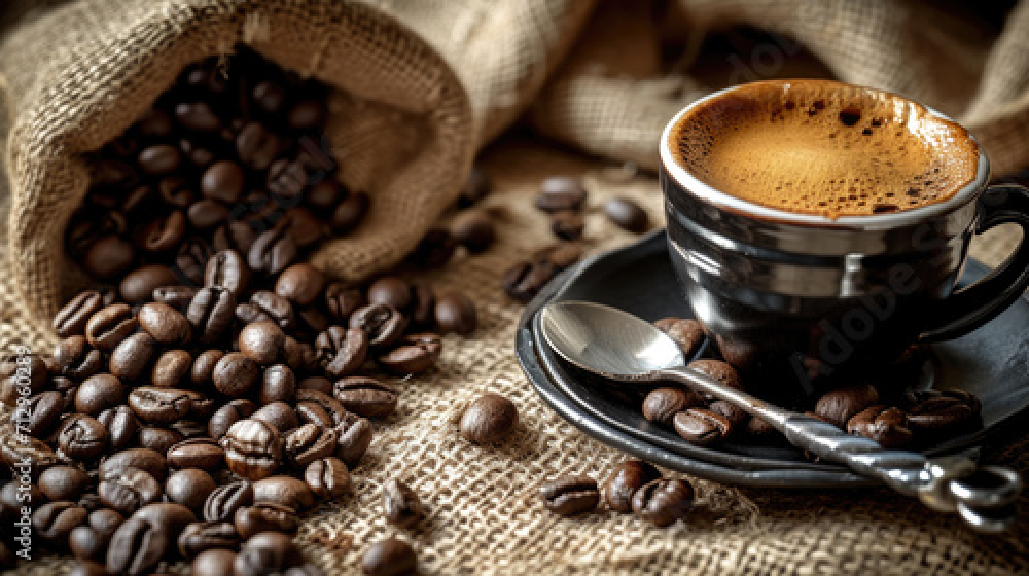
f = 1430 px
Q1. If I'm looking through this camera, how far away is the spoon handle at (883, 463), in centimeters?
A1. ~28.3 cm.

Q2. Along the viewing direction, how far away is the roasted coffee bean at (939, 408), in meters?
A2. ~0.304 m.

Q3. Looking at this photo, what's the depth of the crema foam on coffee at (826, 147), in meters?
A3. ~0.327 m.

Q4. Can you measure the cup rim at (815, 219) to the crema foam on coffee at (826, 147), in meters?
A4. ~0.043 m.

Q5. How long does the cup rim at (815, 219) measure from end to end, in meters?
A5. ~0.068 m.

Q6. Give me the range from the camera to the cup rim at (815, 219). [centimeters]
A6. ~29.0 cm.

